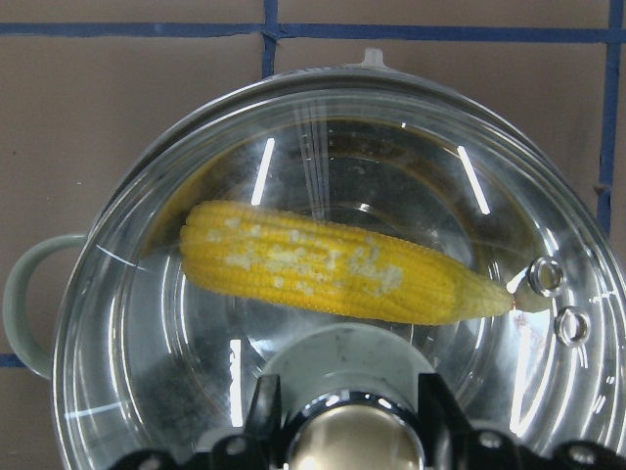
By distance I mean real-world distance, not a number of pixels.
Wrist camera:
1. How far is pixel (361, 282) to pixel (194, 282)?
89 mm
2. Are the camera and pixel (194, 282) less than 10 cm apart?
no
